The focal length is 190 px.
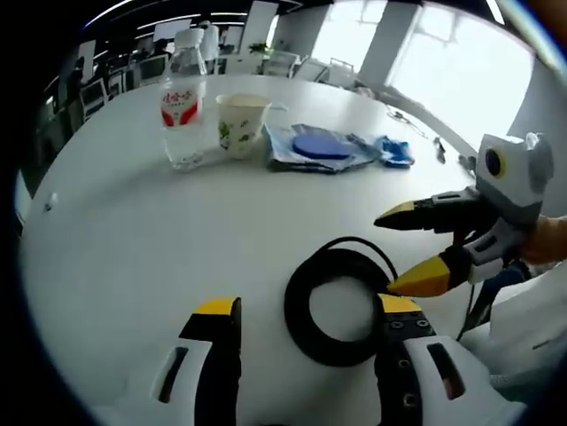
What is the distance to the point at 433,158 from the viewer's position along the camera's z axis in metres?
0.569

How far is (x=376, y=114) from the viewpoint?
72.4 cm

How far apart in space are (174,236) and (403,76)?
9.505 feet

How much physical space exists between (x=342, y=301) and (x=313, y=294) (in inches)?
1.10

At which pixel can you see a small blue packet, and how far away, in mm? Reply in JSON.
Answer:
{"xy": [394, 151], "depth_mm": 387}

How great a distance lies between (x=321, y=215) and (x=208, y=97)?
1.582 feet

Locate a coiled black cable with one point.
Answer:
[296,306]

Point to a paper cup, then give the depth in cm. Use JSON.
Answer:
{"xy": [241, 124], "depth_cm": 19.8}

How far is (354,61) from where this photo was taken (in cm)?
225.5

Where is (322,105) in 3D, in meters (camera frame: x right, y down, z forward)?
(0.067, -0.376, 0.540)

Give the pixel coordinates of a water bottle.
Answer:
(182, 114)

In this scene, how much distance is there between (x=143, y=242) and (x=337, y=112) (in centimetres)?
59.9

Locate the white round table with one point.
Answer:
(133, 239)

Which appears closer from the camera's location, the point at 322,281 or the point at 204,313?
the point at 204,313

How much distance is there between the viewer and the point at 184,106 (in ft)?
0.470

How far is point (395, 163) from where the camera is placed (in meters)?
0.358

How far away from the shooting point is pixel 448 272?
9.6 centimetres

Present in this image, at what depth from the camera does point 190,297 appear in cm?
12.1

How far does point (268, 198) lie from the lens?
21.0cm

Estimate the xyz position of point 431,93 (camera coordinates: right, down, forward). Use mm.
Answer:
(1585, -1523, 1489)

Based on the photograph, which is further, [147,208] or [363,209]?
[363,209]

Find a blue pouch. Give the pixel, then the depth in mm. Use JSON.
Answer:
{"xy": [319, 150], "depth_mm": 287}

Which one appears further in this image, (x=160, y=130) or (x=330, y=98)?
(x=330, y=98)
